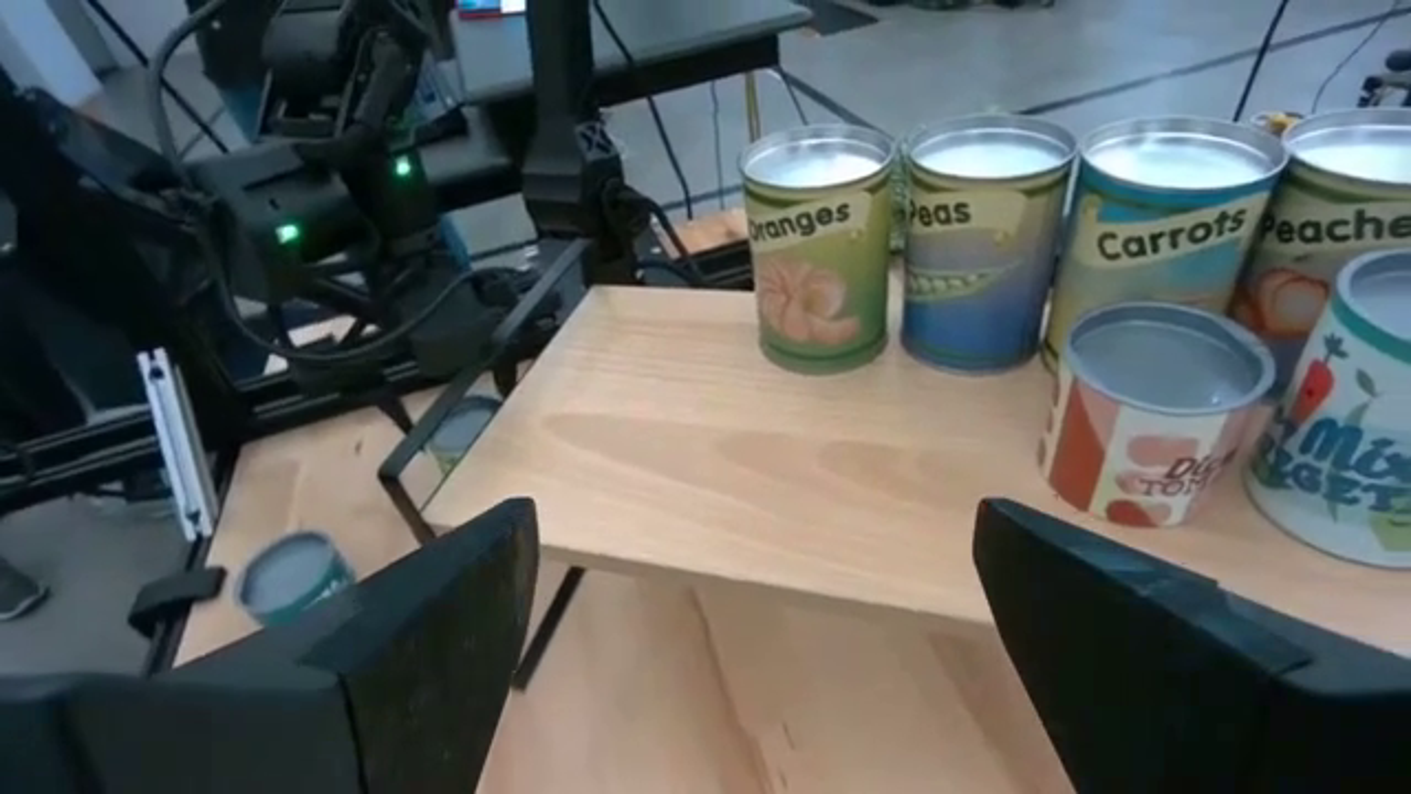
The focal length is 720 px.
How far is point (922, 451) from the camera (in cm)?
30.3
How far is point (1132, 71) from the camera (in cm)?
314.8
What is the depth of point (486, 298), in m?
0.446
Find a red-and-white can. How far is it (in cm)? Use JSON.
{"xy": [1147, 420], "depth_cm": 22.9}
